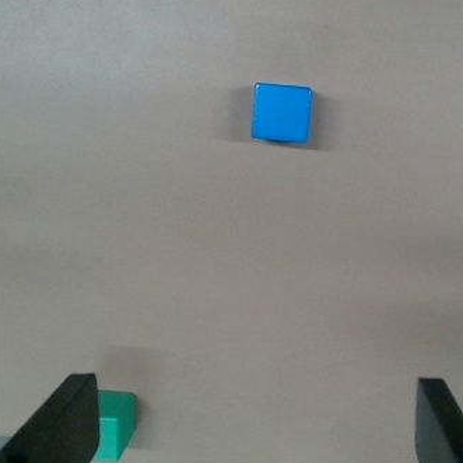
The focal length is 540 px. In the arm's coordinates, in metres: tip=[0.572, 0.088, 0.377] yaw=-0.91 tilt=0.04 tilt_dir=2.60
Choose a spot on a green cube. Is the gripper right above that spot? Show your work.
Green cube: at (115, 425)
Spot straight below the gripper: (299, 203)
Error right in the image: about -0.183 m
Error up in the image: about -0.215 m
Image right, in the arm's axes = (cos(yaw), sin(yaw)) = (cos(-0.91), sin(-0.91)) = (0.614, -0.790)
Image up, in the arm's axes = (-sin(yaw), cos(yaw)) = (0.790, 0.614)
Move = error right * image right + error up * image up = -0.183 * (0.614, -0.790) + (-0.215) * (0.790, 0.614) = (-0.282, 0.013) m
Target = tip + move = (0.572, 0.088) + (-0.282, 0.013) = (0.290, 0.101) m
Length of the move = sqrt((-0.282)^2 + 0.013^2) = 0.282 m
Lined up (within 0.02 m)? 0.282 >= 0.02, so no
